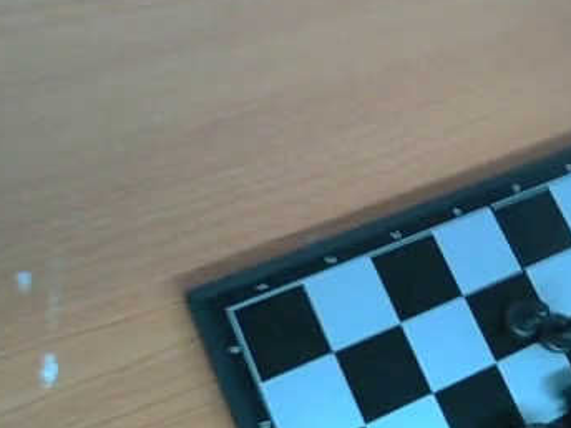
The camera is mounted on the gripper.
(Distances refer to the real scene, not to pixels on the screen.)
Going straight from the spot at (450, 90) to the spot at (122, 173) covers one hundred sixty-seven millimetres.
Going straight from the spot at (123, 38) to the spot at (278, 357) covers one hundred sixty-nine millimetres.
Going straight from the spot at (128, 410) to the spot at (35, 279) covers sixty-seven millimetres.
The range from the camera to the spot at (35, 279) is two hundred seventy-five millimetres.
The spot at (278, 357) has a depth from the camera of two hundred fifty-eight millimetres.
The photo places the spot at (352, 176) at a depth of three hundred eight millimetres.
